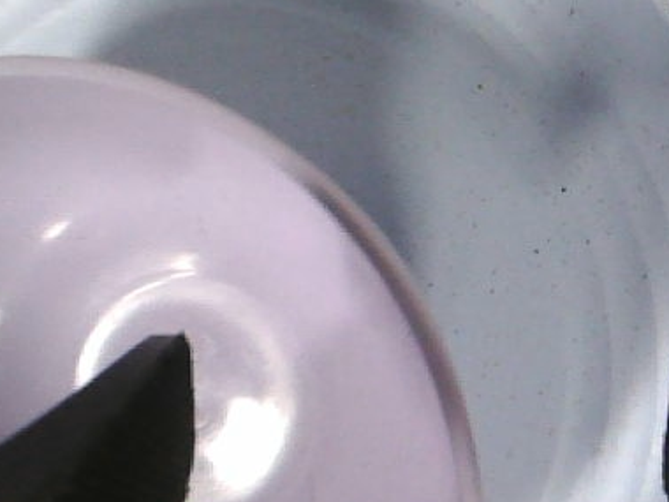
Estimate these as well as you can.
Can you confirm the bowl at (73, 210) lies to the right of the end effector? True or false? false
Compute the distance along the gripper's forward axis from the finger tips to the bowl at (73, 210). approximately 0.055 meters
